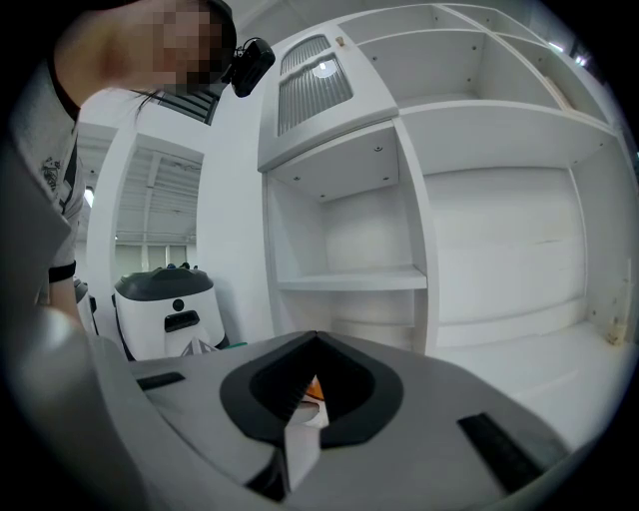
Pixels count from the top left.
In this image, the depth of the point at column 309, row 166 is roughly 28 cm.
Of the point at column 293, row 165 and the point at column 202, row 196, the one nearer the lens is the point at column 293, row 165.
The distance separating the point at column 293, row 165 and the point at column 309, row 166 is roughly 3 cm.
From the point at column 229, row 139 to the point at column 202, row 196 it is 57 cm.
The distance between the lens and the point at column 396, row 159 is 26 cm.
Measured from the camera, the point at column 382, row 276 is 22 cm away.
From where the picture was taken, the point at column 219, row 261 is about 89 cm away.
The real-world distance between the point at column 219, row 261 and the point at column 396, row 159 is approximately 107 cm.
